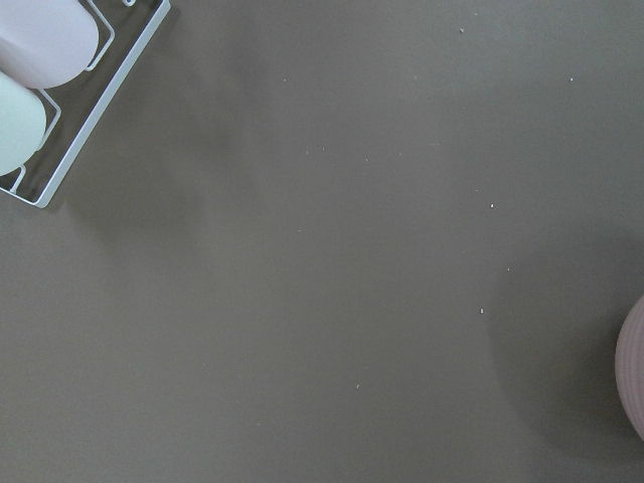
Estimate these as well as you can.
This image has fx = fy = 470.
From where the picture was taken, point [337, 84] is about 0.443m away.
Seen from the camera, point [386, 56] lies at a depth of 0.450m.
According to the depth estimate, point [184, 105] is 0.431m from the camera.
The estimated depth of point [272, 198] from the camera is 0.424m.
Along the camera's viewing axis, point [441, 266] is 0.423m out.
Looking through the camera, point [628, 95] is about 0.458m away.
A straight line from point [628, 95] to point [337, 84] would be 0.287m long.
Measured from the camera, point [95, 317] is 0.400m away.
